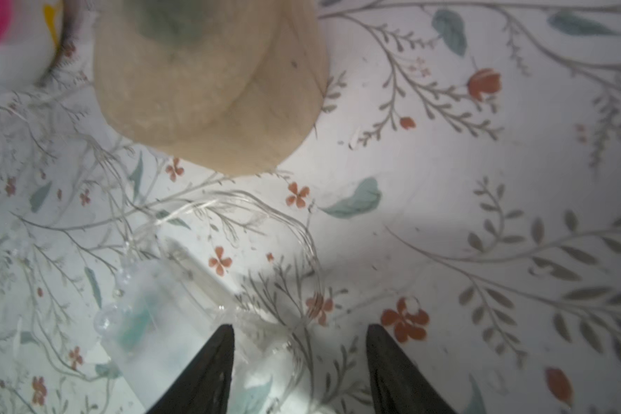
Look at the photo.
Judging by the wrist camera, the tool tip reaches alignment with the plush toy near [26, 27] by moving up.
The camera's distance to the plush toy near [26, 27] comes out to 16.9 centimetres.
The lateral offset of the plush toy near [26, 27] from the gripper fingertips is 19.9 centimetres to the left.
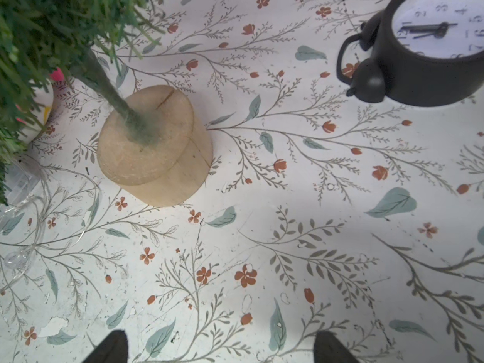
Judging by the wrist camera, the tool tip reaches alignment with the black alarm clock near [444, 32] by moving up.
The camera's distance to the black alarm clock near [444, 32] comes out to 19.5 centimetres.
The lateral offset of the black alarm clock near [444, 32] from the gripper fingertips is 16.7 centimetres to the right.
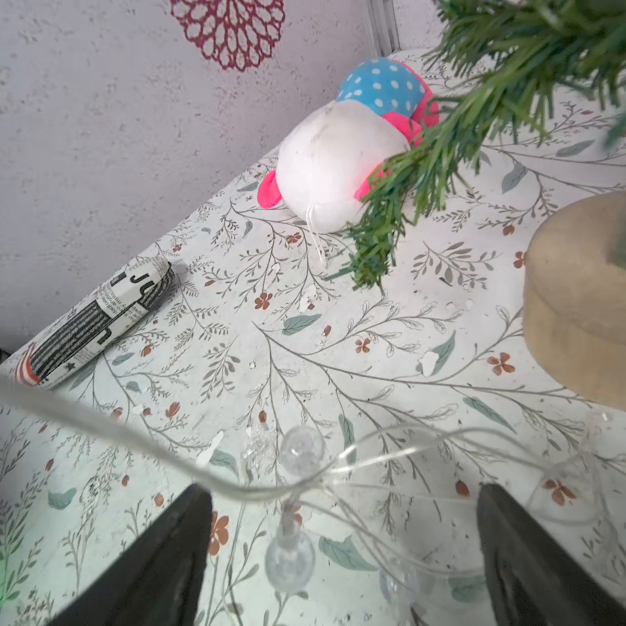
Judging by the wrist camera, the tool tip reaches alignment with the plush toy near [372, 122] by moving up.
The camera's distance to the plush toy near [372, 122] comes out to 29.8 centimetres.
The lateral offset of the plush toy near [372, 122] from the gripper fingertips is 2.0 centimetres to the right.
